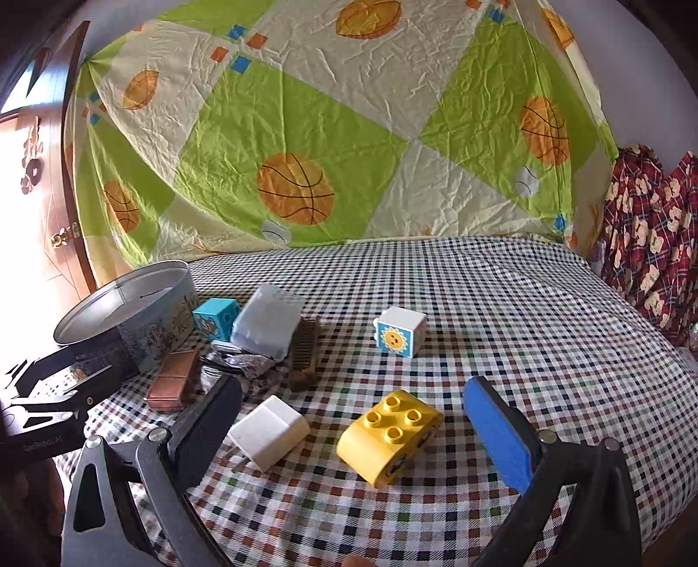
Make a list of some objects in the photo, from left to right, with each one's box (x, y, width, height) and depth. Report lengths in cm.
brown leather wallet: [145, 350, 54, 62], 19.1 cm
blue toy cube: [192, 298, 48, 43], 22.7 cm
crumpled patterned cloth: [201, 349, 82, 53], 20.0 cm
white block: [228, 396, 82, 76], 15.1 cm
translucent plastic container: [230, 284, 75, 78], 23.0 cm
wooden brush: [288, 318, 31, 74], 23.2 cm
yellow toy block: [336, 389, 107, 99], 12.5 cm
white sun print cube: [373, 307, 53, 51], 23.0 cm

